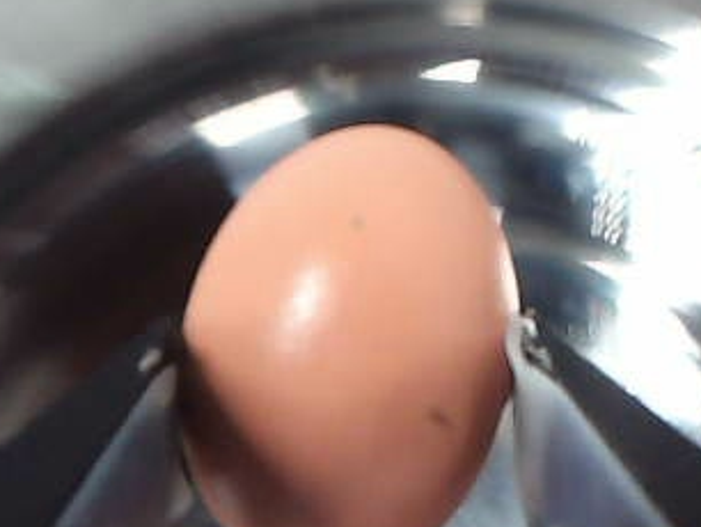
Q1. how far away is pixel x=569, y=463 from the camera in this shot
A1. 108 mm

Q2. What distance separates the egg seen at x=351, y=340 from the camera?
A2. 115 mm

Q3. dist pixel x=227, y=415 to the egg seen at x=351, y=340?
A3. 17 mm

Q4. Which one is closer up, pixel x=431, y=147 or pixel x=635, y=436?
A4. pixel x=635, y=436

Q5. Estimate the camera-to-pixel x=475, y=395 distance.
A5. 121 mm

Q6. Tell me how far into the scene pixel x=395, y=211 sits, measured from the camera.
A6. 123 mm

